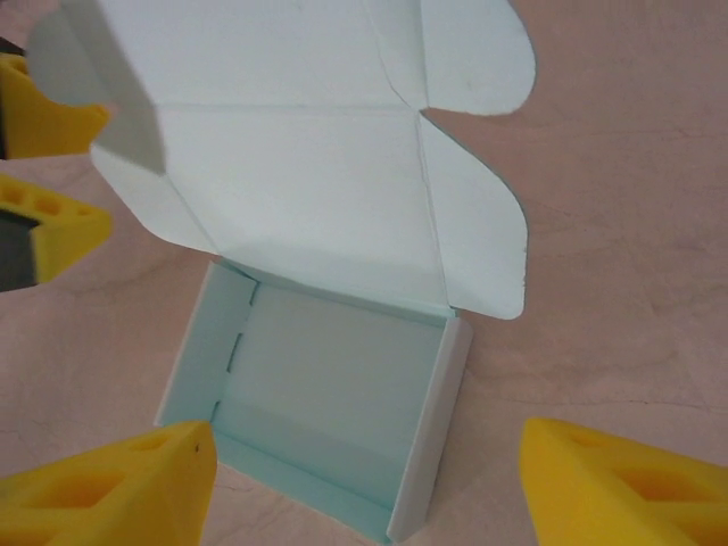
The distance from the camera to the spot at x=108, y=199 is 39.3 cm.
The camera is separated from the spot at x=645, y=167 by 23.0 cm.
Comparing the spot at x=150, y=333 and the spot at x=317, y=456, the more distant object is the spot at x=150, y=333.
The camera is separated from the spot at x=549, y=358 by 22.2 cm.
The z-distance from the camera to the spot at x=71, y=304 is 37.3 cm.
